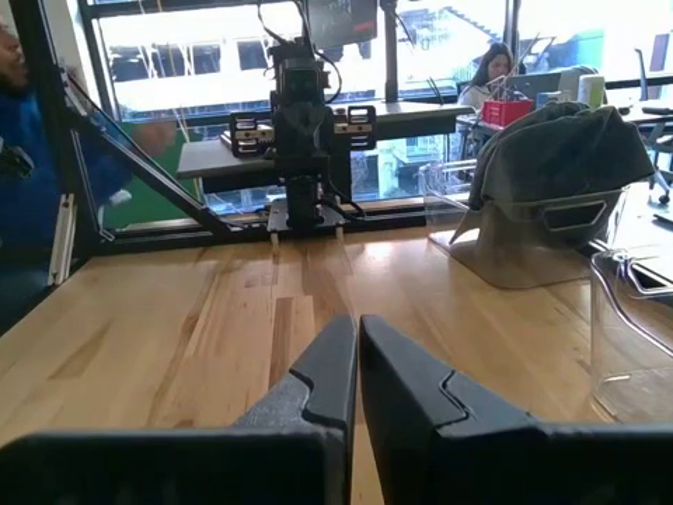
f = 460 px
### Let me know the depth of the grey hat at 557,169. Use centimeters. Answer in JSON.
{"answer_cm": 51.8}

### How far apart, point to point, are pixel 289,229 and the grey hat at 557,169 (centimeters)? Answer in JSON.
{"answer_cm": 39.8}

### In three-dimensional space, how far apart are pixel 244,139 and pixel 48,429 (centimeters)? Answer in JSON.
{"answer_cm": 37.2}

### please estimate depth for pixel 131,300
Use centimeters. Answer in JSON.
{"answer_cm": 57.1}

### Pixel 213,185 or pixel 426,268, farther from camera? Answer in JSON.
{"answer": "pixel 213,185"}

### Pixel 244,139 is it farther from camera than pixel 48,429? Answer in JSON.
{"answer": true}

